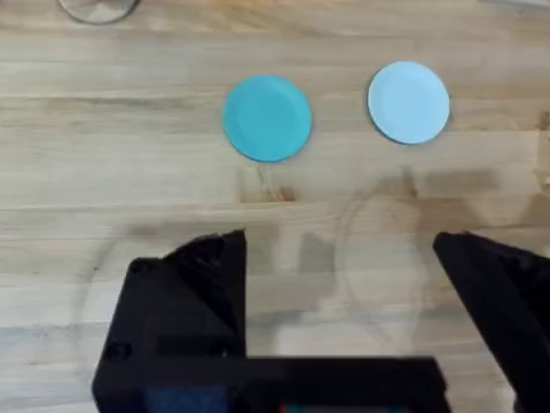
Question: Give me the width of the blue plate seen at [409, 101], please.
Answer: 11.6 centimeters

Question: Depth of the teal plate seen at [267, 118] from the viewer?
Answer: 54.1 centimeters

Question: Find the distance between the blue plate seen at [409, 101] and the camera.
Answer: 56.5 centimeters

